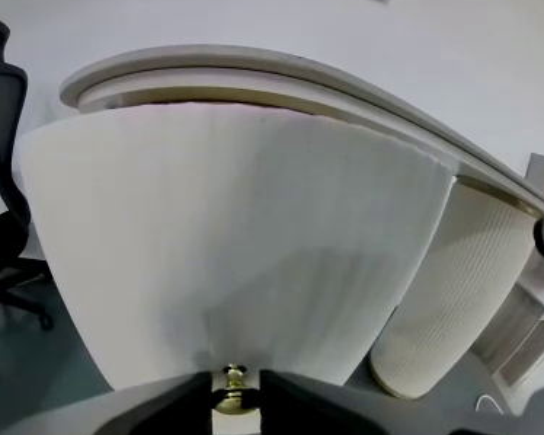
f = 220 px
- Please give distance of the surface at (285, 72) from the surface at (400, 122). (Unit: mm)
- 144 mm
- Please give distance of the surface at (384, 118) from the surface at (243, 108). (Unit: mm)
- 205 mm
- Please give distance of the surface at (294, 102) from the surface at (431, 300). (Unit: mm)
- 654 mm
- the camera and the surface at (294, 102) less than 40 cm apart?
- yes
